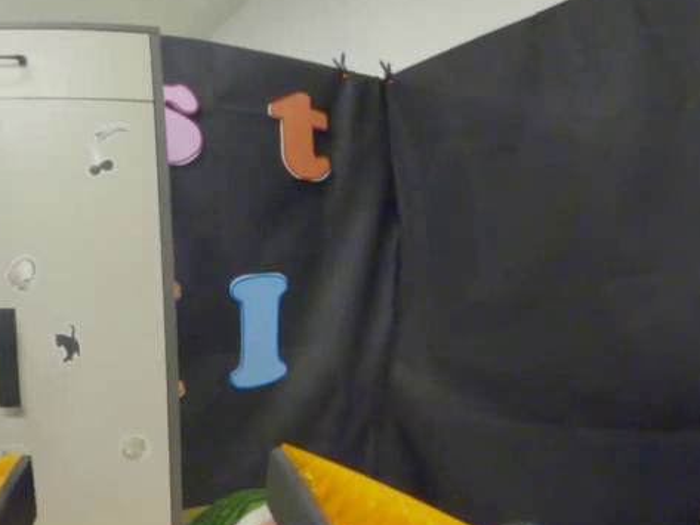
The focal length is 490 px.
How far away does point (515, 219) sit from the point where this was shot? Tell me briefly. Relative to the camera, point (515, 219) sits at a depth of 1.25 metres.
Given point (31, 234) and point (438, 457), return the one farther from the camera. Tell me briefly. Between point (31, 234) and point (438, 457), the object deeper in the scene is point (438, 457).
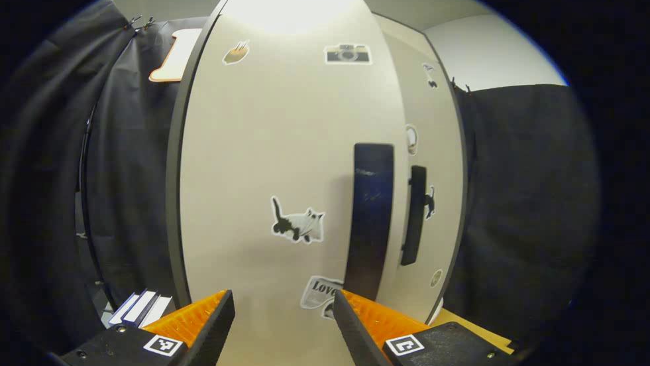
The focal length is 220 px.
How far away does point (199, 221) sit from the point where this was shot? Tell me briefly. Relative to the camera, point (199, 221) sits at a depth of 0.21 metres.
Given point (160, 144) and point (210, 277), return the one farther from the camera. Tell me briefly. Between point (160, 144) and point (210, 277), the object deeper in the scene is point (160, 144).
